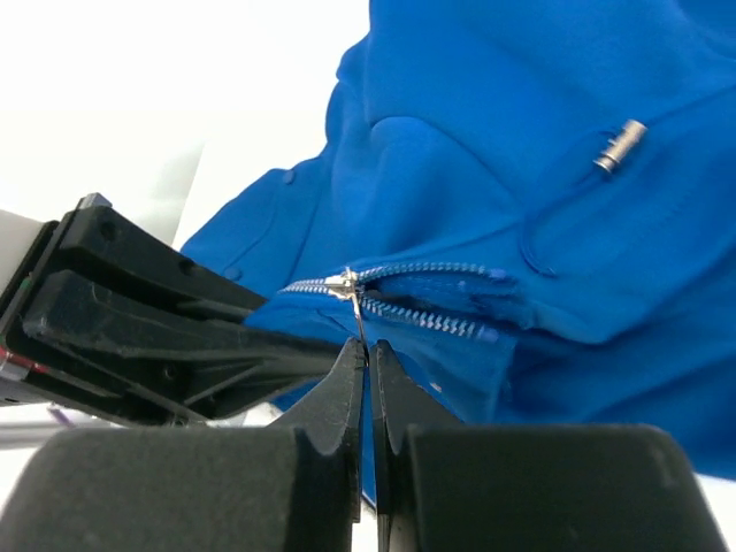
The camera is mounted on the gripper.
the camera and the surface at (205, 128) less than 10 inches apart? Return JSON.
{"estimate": false}
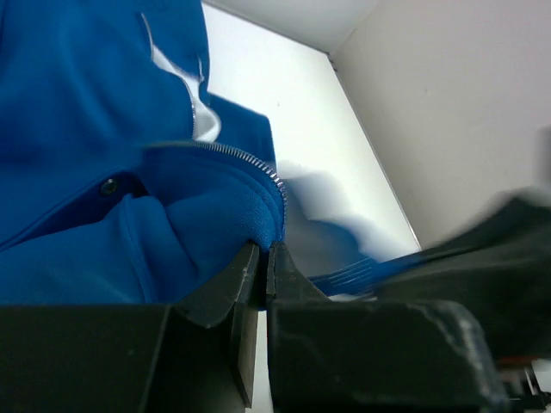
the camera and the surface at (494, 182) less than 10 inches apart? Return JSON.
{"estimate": false}
